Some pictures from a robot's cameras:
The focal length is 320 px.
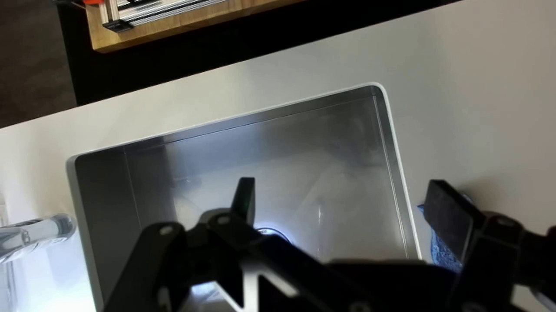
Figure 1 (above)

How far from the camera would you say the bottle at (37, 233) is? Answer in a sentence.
The z-distance from the camera to the bottle at (37, 233) is 50.6 cm.
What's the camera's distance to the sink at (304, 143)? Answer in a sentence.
In this image, the depth of the sink at (304, 143) is roughly 58.2 cm.
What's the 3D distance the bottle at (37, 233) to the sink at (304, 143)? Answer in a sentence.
Taking depth into account, the bottle at (37, 233) and the sink at (304, 143) are 46.0 cm apart.
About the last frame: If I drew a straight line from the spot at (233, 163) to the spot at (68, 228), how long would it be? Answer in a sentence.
The segment joining the spot at (233, 163) and the spot at (68, 228) has a length of 31.3 cm.
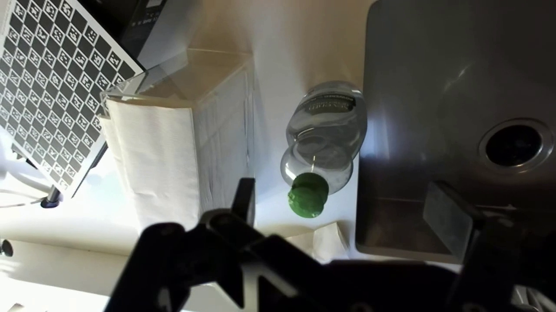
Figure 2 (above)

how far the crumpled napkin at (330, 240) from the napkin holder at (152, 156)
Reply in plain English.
Straight-line distance, the crumpled napkin at (330, 240) to the napkin holder at (152, 156): 34.2 cm.
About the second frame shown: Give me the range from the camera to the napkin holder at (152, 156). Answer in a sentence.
The scene depth at the napkin holder at (152, 156) is 31.5 cm.
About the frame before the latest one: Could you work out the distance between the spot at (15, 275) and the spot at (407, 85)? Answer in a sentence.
The vector from the spot at (15, 275) to the spot at (407, 85) has a length of 78.1 cm.
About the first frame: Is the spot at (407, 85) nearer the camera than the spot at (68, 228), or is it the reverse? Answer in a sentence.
Looking at the spot at (407, 85) and the spot at (68, 228), the camera sits closer to the spot at (407, 85).
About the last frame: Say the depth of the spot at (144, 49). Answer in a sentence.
The range from the camera to the spot at (144, 49) is 46.1 cm.
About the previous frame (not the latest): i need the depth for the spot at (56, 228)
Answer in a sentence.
Looking through the camera, the spot at (56, 228) is about 54.4 cm away.
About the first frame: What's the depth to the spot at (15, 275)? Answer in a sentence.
The estimated depth of the spot at (15, 275) from the camera is 60.5 cm.
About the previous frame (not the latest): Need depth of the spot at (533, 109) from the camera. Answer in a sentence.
The spot at (533, 109) lies at roughly 45.9 cm from the camera.
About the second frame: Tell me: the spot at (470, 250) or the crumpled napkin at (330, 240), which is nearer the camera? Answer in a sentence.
Depth-wise, of the spot at (470, 250) and the crumpled napkin at (330, 240), the nearer is the spot at (470, 250).
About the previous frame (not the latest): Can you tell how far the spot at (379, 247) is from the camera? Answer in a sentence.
The spot at (379, 247) sits 56.3 cm from the camera.
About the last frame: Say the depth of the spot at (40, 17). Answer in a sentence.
The spot at (40, 17) appears at a camera distance of 39.5 cm.
